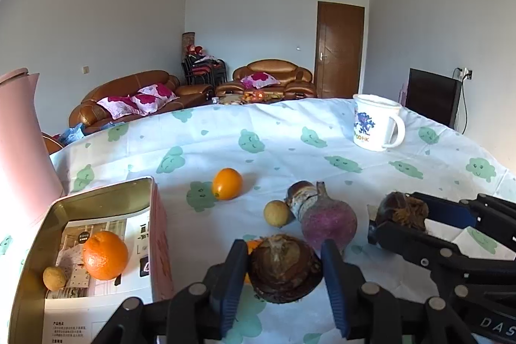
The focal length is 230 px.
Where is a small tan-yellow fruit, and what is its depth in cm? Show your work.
Position in the image: (277, 214)
Endpoints: (269, 202), (284, 225)
Span in the image = sqrt((284 - 269)**2 + (225 - 202)**2) = 27 px
Real span ~ 2.8 cm
Distance from the camera = focal length * real span / span in the image = 230 * 2.8 / 27 = 23.9 cm
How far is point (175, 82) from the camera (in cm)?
313.4
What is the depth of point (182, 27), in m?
3.375
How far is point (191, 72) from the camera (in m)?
3.457
